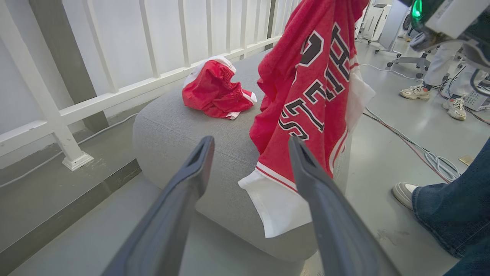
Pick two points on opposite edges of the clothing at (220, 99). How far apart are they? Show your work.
Physical size: about 14.0 cm
Edge pixels: (196, 67), (234, 118)
Size in the image = sqrt((234 - 196)^2 + (118 - 67)^2) = 64 px
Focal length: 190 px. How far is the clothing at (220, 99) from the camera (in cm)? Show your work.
Distance from the camera = focal length * physical size / size in the image = 190 * 14.0 / 64 = 41.6 cm
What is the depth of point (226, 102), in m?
0.425
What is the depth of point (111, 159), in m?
0.673
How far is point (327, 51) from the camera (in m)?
0.220
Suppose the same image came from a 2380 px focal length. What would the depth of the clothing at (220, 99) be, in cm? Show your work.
Distance from the camera = focal length * physical size / size in the image = 2380 * 14.0 / 64 = 520.6 cm
